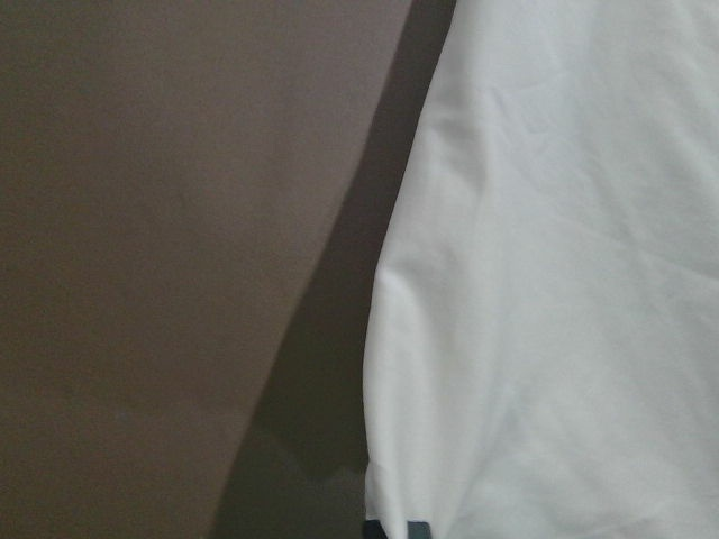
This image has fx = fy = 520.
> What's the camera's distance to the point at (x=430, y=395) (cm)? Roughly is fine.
It's about 18 cm away.
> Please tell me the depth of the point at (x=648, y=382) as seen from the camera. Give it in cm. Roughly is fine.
Estimated at 24 cm.
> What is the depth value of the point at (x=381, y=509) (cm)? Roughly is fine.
That's 15 cm.
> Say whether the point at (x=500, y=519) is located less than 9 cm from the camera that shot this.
No.
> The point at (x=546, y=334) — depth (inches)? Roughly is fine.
The camera is 9 in from the point at (x=546, y=334).
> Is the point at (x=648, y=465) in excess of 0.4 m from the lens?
No.
